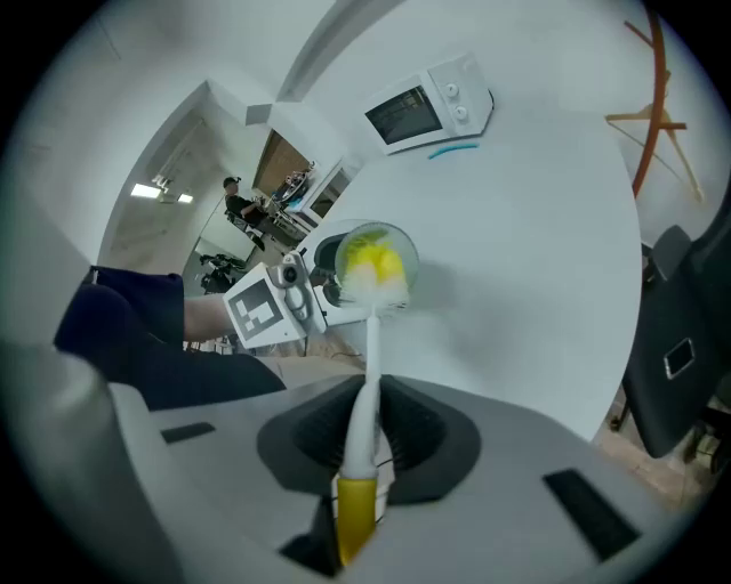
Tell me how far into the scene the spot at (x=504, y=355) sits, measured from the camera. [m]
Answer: Depth: 0.200 m.
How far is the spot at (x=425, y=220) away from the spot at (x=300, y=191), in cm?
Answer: 123.4 cm
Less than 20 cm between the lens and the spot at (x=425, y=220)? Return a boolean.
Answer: false
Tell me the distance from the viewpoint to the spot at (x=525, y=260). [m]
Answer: The spot at (x=525, y=260) sits about 0.224 m away.
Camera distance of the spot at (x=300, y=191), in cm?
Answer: Its depth is about 121.1 cm.
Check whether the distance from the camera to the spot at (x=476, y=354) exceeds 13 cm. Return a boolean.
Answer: true
